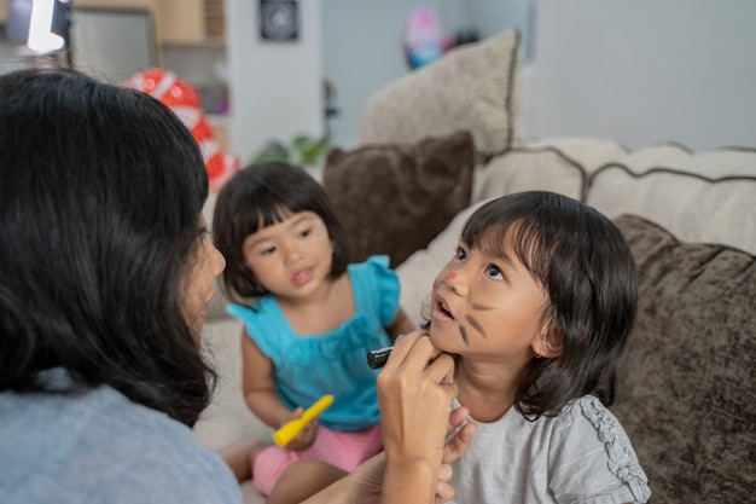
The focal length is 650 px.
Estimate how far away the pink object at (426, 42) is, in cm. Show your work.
Edge pixels: (411, 11), (437, 59)
Physical size ≈ 26.5 cm
Size in the image = √((437 - 411)² + (59 - 11)²) = 55 px
Distance = focal length · physical size / size in the image = 650 · 26.5 / 55 = 313.2 cm
